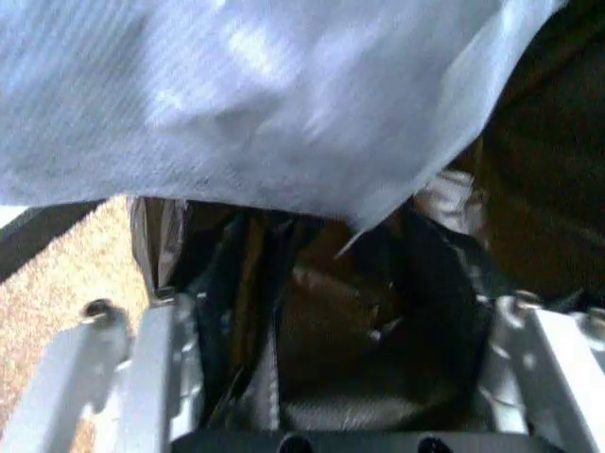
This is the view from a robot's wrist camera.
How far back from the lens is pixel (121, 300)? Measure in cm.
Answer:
34.8 centimeters
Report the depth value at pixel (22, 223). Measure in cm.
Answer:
32.3 centimeters
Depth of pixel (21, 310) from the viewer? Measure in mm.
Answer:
336 millimeters
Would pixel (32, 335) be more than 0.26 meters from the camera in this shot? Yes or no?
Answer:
yes
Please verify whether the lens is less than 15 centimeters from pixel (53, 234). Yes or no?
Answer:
no
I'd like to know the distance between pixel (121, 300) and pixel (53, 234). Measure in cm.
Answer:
10.3 centimeters
